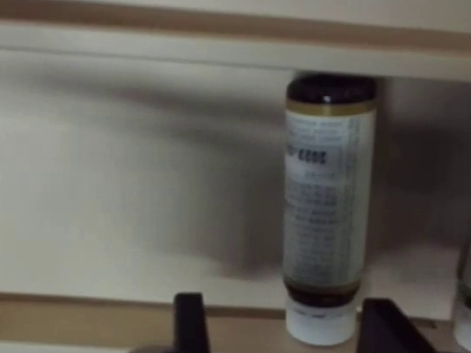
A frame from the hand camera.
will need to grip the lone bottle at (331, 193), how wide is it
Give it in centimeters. 2.4 cm
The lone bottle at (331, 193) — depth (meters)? 0.175 m
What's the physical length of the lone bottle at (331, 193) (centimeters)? 8.1 cm
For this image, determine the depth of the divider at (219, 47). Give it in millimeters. 159 mm
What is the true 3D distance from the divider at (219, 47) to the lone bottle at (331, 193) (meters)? 0.050 m
